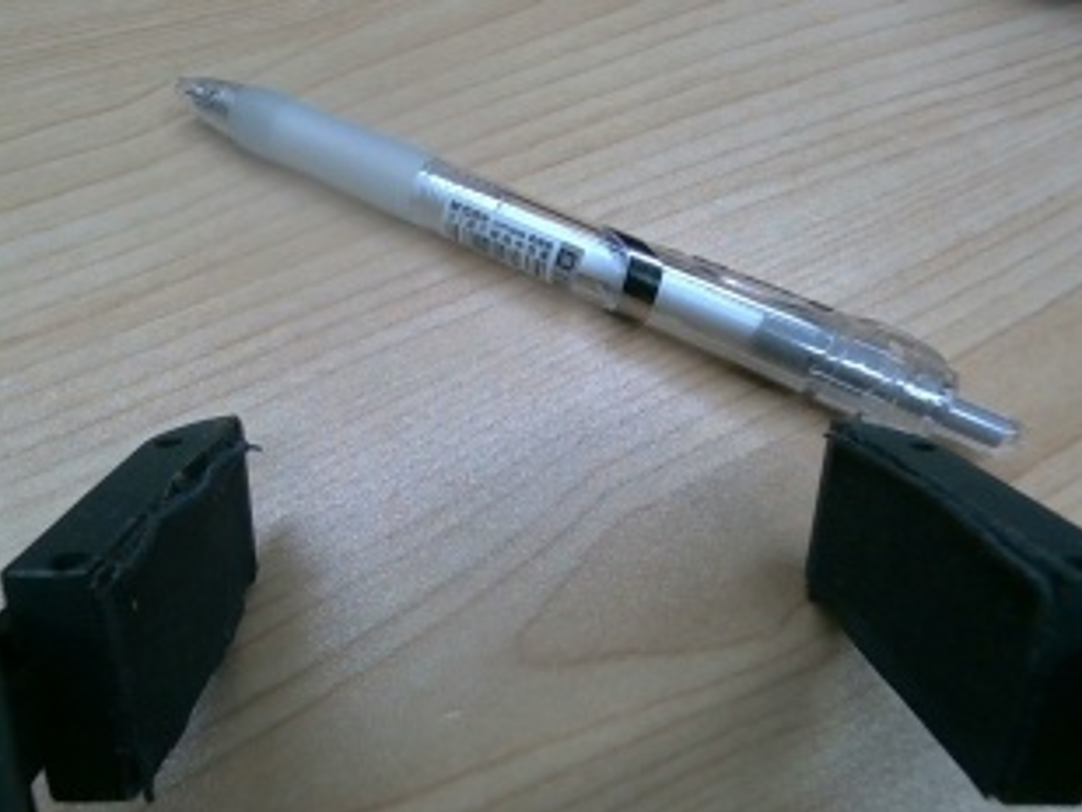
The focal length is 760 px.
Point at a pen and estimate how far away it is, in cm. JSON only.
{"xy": [870, 372], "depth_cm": 11.0}
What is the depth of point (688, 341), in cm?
12.3
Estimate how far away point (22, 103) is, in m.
0.150
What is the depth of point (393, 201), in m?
0.131
